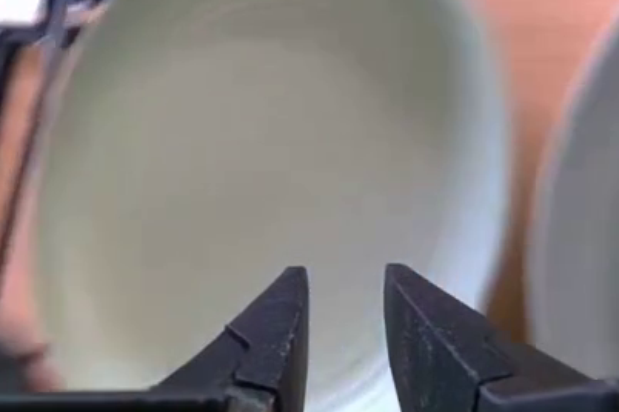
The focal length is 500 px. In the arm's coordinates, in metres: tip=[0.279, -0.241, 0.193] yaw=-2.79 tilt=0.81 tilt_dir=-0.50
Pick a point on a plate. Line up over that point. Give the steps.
Plate: at (260, 126)
Going straight down, the gripper lands at: (431, 294)
Error right in the image ≈ -0.063 m
Error up in the image ≈ 0.066 m
Image right, in the arm's axes = (cos(yaw), sin(yaw)) = (cos(-2.79), sin(-2.79)) = (-0.939, -0.344)
Image up, in the arm's axes = (-sin(yaw), cos(yaw)) = (0.344, -0.939)
Move = error right · image right + error up · image up = -0.063 · (-0.939, -0.344) + 0.066 · (0.344, -0.939) = (0.082, -0.040) m
Target = tip + move = (0.279, -0.241) + (0.082, -0.040) = (0.361, -0.281) m
Distance to move = √(0.082² + (-0.040)²) = 0.091 m
Lined up before the move (within 0.02 m)? 0.091 ≥ 0.02, so no
